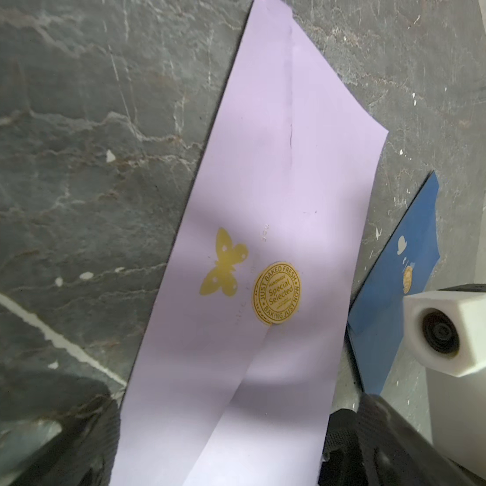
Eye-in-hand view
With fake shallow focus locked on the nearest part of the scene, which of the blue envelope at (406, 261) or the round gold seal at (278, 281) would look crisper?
The round gold seal
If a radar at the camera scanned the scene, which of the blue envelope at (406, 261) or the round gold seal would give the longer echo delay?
The blue envelope
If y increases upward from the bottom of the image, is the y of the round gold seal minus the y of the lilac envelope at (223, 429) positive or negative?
Positive
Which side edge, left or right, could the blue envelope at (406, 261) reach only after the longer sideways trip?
Left
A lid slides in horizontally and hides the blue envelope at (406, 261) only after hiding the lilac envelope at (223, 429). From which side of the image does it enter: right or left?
Left
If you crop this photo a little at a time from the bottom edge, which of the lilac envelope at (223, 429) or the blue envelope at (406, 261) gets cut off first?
The lilac envelope
